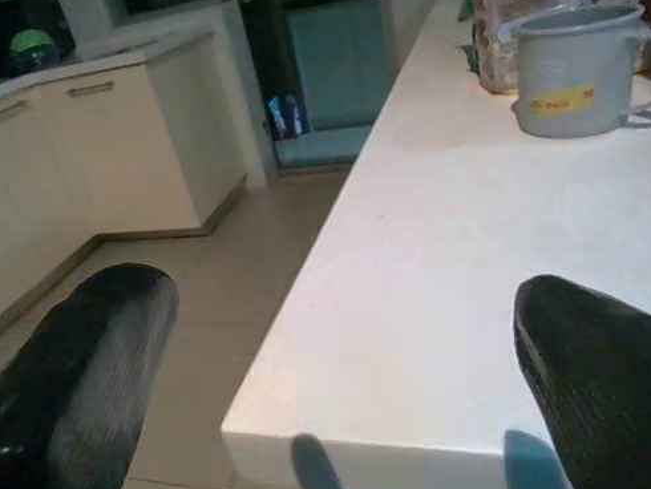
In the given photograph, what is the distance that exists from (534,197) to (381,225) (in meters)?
0.095

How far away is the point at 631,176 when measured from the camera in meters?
0.335

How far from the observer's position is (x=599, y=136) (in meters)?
0.396

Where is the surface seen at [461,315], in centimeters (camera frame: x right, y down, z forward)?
(6.2, 3.3, 25.2)

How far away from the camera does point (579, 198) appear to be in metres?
0.324

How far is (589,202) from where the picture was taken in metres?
0.318

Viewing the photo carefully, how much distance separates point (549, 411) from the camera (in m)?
0.090

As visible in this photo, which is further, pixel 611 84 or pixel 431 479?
pixel 611 84

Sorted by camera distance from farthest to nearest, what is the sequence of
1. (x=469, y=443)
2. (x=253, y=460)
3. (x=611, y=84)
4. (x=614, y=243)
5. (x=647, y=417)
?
1. (x=611, y=84)
2. (x=614, y=243)
3. (x=253, y=460)
4. (x=469, y=443)
5. (x=647, y=417)

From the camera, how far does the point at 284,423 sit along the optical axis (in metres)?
0.217

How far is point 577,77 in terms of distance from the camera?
1.243 ft

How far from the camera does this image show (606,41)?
36.4cm

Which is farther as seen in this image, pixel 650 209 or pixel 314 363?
pixel 650 209

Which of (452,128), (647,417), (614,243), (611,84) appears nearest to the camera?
(647,417)

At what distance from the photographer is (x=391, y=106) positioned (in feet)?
1.887

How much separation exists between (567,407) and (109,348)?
0.068 meters

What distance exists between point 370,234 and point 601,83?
0.646ft

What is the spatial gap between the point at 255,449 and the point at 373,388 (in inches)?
2.13

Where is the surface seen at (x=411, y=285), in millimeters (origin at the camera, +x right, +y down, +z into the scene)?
(44, 21, 281)

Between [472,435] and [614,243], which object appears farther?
[614,243]

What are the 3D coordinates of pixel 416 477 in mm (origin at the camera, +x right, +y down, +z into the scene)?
(33, 85, 198)

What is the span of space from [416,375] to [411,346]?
0.018 meters

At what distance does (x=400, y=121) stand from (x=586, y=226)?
261mm
